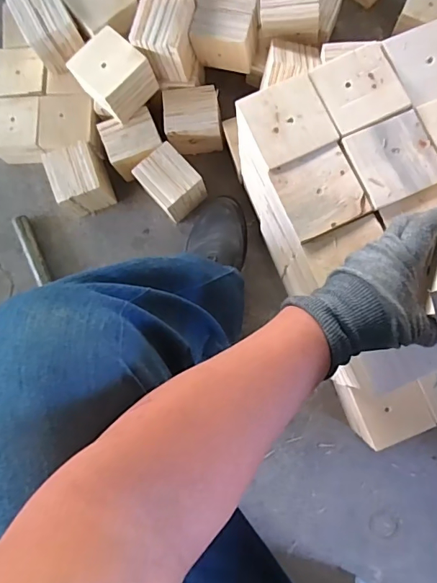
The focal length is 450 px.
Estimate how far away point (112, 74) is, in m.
0.69
